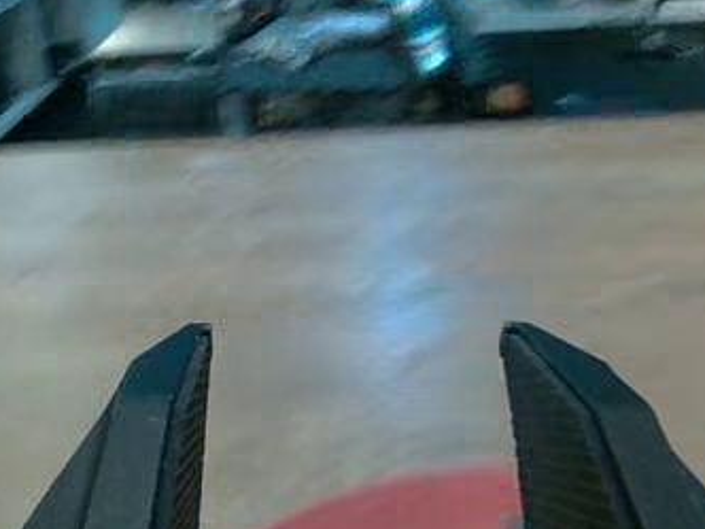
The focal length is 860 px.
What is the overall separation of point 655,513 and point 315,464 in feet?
0.674

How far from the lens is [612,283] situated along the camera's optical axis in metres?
0.371

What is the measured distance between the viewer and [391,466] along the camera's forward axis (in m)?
0.272

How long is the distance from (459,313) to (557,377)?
26.1cm

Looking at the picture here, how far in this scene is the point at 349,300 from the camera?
1.199ft

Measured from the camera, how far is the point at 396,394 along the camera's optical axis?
307 millimetres

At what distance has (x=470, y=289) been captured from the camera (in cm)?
37.0

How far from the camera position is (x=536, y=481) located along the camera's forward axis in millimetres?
96

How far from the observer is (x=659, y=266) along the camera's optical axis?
38.3 centimetres

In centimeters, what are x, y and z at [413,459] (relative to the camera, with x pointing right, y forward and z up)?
(1.8, 27.5, -6.1)

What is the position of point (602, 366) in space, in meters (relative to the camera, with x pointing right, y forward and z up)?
(0.026, 0.096, -0.011)

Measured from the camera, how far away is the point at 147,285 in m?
0.383

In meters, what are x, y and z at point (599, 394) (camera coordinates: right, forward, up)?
(0.024, 0.089, -0.013)

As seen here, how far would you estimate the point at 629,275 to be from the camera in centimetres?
37.6
